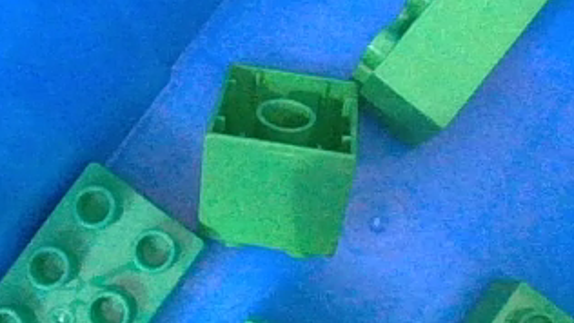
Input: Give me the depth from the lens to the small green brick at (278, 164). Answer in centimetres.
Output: It's 14.7 cm away.
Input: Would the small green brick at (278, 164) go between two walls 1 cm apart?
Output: No.
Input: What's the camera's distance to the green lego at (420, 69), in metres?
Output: Its depth is about 0.147 m.
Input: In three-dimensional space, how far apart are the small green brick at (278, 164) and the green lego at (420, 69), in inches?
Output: It's about 1.4 in.
